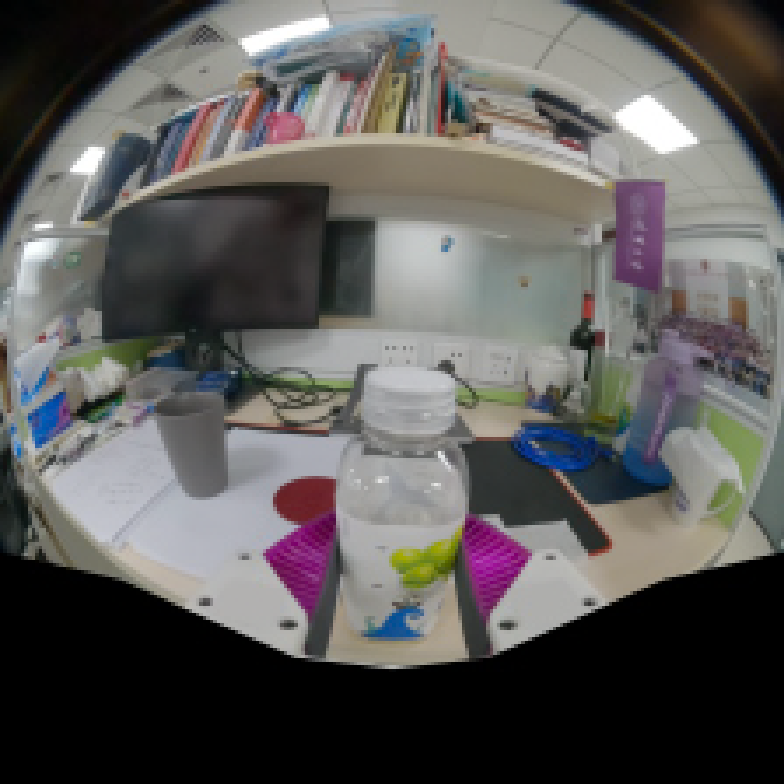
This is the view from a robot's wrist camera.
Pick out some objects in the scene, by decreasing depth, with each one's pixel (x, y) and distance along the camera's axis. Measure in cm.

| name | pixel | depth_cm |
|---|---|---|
| black computer monitor | [239, 257] | 52.2 |
| blue coiled cable | [586, 449] | 42.5 |
| black mat | [505, 484] | 35.5 |
| red round coaster | [299, 502] | 29.2 |
| gray cup | [190, 425] | 23.8 |
| white paper sheet | [183, 533] | 21.3 |

